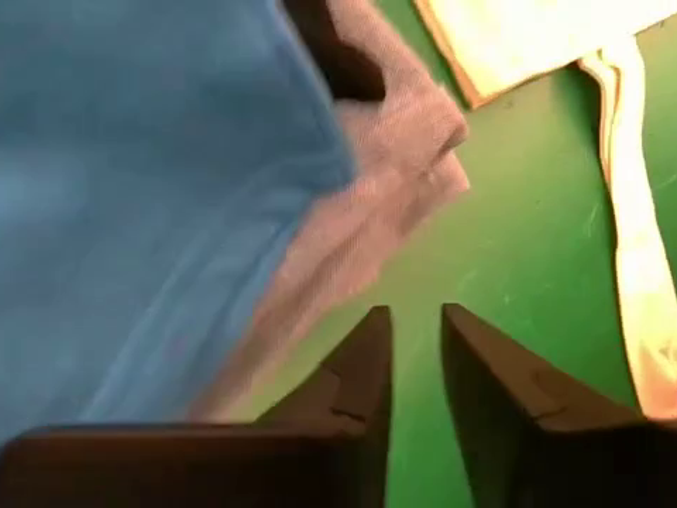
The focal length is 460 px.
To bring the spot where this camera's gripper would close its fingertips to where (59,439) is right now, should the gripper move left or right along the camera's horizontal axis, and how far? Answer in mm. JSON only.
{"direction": "left", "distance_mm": 38}

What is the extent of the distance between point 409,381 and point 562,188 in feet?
0.416

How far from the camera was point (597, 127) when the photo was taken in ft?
0.787

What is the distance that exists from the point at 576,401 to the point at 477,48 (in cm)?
19.7

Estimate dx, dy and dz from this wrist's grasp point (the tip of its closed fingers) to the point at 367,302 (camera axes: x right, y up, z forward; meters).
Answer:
(-0.003, -0.003, 0.097)

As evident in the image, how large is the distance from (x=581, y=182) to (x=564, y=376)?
0.201 m

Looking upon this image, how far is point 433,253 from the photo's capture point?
21.4 centimetres

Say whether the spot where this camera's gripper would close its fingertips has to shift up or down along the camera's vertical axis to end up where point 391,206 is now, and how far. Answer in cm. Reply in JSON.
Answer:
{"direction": "up", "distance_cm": 3.5}

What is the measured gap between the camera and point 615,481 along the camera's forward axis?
0.142ft

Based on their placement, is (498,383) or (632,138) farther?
(632,138)

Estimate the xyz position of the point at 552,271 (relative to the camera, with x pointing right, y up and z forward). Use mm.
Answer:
(110, -9, 230)

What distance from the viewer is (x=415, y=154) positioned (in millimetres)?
159

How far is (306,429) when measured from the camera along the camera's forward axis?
3.5cm

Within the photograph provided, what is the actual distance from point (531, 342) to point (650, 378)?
3.06 inches

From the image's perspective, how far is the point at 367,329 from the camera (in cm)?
8.9

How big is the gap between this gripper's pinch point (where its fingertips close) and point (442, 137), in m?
0.083

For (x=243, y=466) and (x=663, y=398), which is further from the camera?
(x=663, y=398)

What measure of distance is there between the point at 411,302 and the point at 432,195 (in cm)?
5.6

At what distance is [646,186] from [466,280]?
0.393ft

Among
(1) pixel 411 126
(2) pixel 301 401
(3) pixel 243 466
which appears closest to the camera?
(3) pixel 243 466

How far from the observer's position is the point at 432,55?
215 millimetres

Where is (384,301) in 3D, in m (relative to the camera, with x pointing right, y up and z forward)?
(0.021, -0.021, 0.207)

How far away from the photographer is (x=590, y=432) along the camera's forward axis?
0.156 ft

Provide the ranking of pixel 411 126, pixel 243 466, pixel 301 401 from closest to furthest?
pixel 243 466
pixel 301 401
pixel 411 126

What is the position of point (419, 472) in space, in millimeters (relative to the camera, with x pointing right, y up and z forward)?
(38, -101, 210)

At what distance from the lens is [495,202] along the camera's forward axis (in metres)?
0.223
